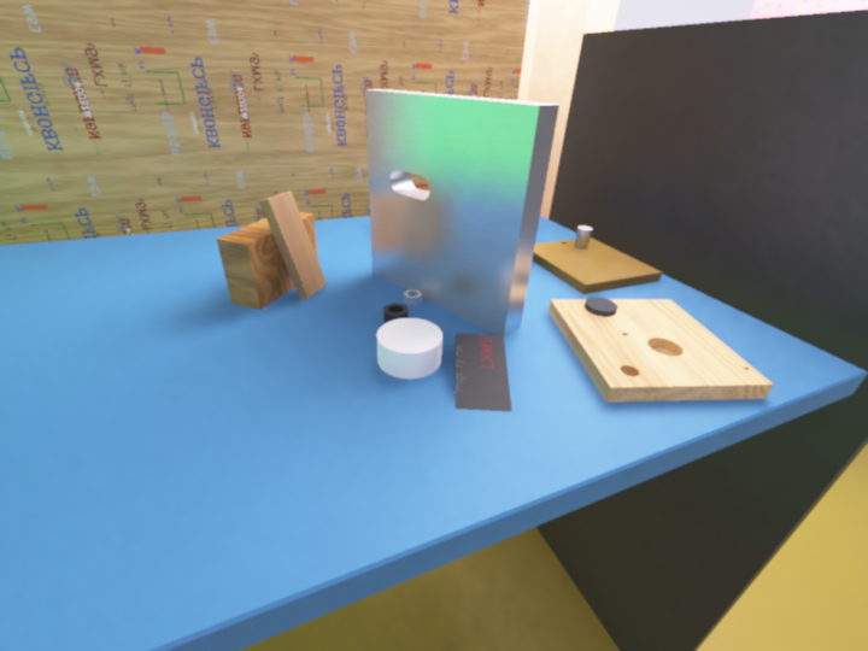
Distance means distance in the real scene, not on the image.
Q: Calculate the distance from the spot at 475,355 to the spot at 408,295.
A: 5 inches
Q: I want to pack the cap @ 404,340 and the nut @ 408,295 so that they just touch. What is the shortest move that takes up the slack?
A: 3 inches
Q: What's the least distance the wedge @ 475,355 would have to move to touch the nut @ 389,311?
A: 3 inches
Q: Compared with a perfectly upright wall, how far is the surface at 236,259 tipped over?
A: 0°
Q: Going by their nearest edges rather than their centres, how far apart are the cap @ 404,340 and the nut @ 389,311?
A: 1 inch
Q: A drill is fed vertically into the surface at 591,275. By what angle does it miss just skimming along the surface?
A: 90°
